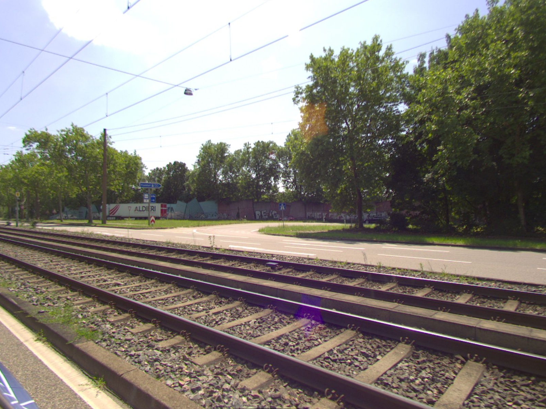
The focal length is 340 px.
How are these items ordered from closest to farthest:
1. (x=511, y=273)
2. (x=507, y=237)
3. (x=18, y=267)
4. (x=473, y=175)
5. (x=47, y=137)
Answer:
1. (x=511, y=273)
2. (x=18, y=267)
3. (x=507, y=237)
4. (x=473, y=175)
5. (x=47, y=137)

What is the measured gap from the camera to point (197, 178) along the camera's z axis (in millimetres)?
76512

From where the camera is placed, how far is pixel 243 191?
73.1m

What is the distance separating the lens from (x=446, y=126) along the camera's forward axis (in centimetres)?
1906

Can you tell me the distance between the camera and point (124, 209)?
7860 centimetres

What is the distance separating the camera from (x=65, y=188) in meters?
54.1

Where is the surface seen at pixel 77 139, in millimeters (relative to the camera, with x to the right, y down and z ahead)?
(-24726, -7987, 42830)

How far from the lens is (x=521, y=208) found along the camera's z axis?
2175 cm

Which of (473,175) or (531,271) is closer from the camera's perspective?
(531,271)

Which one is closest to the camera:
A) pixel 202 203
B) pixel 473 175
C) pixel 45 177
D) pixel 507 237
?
pixel 507 237

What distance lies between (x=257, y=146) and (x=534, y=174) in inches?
2304

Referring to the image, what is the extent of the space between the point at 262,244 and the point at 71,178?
4269 centimetres

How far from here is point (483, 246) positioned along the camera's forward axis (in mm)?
15882

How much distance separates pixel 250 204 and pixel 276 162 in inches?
433

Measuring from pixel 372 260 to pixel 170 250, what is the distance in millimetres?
7183

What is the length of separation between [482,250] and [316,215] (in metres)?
58.3

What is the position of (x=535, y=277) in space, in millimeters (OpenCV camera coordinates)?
(5630, 1528, 7350)

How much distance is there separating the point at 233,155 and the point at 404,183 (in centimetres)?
5757

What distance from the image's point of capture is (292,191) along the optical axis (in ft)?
241

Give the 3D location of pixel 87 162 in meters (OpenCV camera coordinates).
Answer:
(-26.94, -5.94, 49.13)

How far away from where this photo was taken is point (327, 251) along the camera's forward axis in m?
13.0

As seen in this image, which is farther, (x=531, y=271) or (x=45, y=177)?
(x=45, y=177)

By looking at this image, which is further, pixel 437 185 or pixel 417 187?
pixel 417 187
